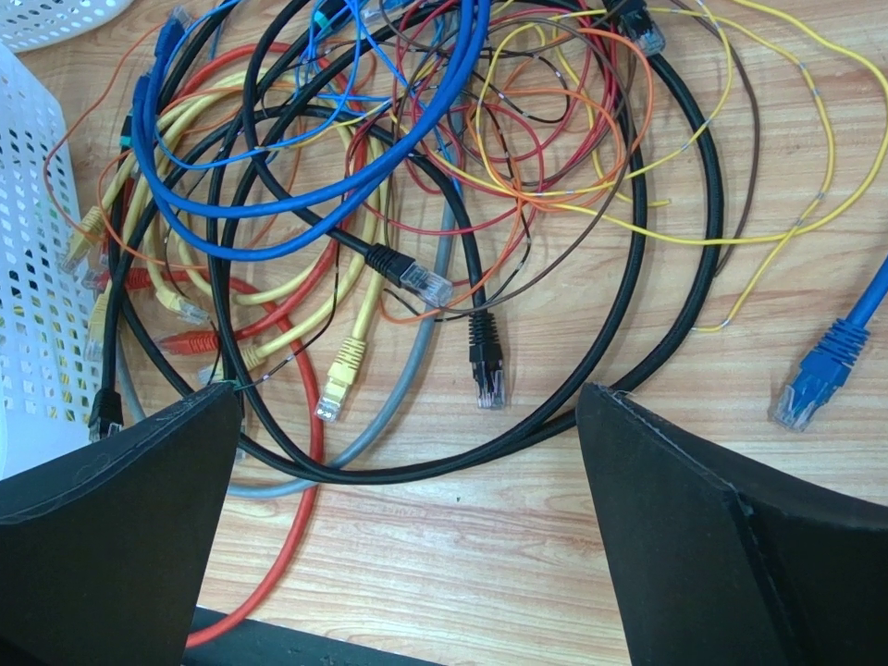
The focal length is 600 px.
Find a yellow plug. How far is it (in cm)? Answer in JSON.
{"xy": [343, 373], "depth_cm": 29.5}
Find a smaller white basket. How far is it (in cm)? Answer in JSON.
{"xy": [30, 30], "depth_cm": 41.8}
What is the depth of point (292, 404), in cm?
31.4
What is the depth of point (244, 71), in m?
0.36
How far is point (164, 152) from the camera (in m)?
0.36
